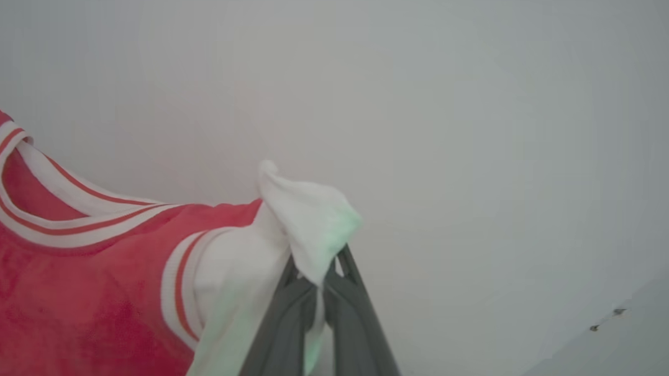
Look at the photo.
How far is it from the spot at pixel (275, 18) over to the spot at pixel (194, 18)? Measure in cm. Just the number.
8.7
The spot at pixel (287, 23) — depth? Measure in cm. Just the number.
32.1
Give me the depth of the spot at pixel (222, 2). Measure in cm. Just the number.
31.3
